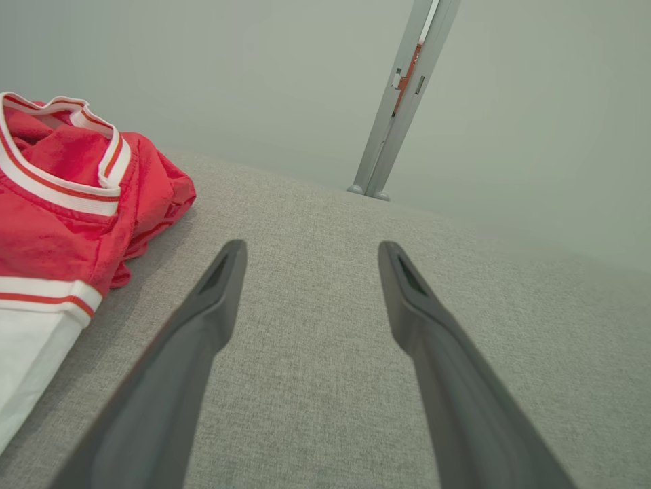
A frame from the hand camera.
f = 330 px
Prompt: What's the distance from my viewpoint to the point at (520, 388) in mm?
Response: 249

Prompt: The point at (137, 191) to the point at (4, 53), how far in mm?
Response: 743

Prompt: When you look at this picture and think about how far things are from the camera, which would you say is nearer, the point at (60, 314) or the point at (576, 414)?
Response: point at (60, 314)

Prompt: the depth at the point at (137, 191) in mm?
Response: 216

